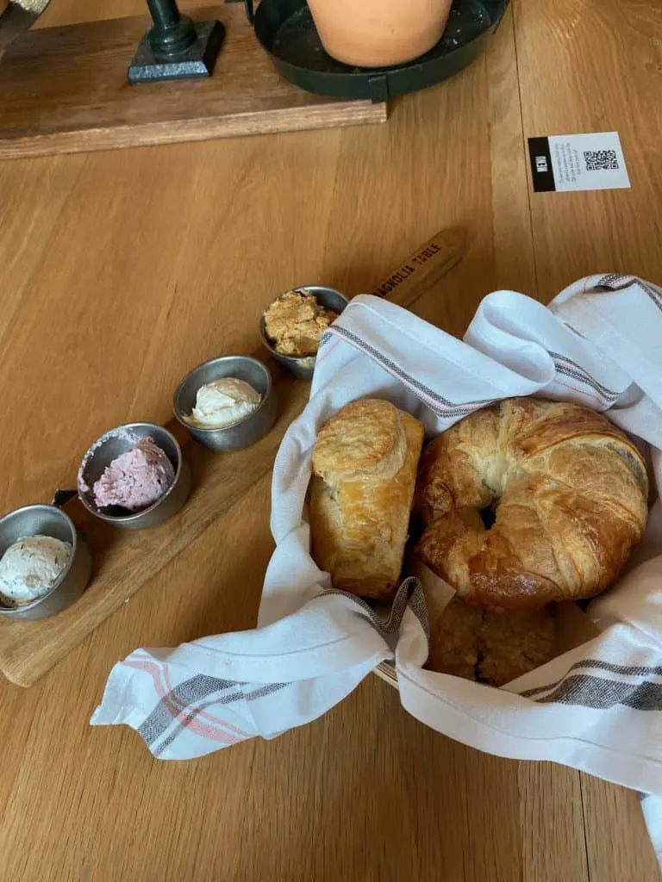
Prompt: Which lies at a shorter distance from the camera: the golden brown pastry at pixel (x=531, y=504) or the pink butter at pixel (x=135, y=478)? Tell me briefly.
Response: The golden brown pastry.

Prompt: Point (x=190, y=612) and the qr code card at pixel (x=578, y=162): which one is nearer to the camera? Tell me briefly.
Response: Closer: point (x=190, y=612)

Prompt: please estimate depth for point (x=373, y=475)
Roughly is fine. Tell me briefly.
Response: Close to 47 centimetres.

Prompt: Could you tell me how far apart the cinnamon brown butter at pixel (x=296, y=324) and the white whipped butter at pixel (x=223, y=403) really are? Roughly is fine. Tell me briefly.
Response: Close to 8 centimetres.

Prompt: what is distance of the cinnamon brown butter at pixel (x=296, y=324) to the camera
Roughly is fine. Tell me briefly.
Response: Roughly 58 centimetres.

